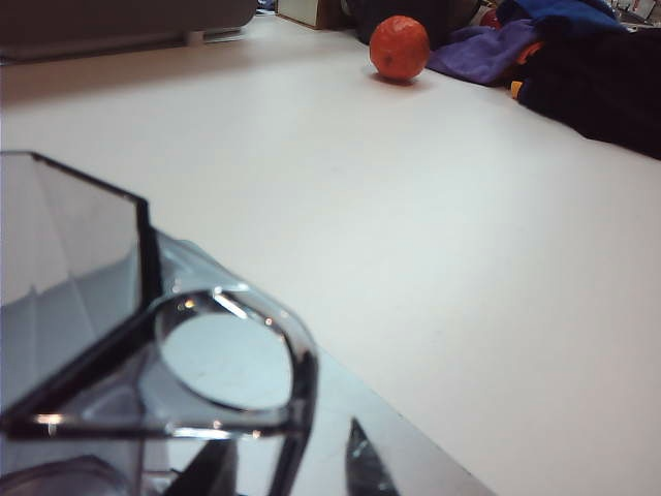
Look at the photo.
> So how far away from us is the orange ball near (399, 47) in this picture?
A) 0.579 m
B) 0.269 m
A
> For this image, determine the depth of the spot at (418, 312).
A) 0.264 m
B) 0.393 m
A
> For my depth test, please say which of the spot at (222, 460) and the spot at (518, 259) is the farther object.
A) the spot at (222, 460)
B) the spot at (518, 259)
B
> depth check: the spot at (468, 326) beyond the spot at (256, 372)?
A) No
B) Yes
B
> Give me the difference in range between the spot at (426, 122) and the spot at (516, 350), the first being farther.
A) 0.261 m
B) 0.529 m
C) 1.075 m
D) 2.183 m
A
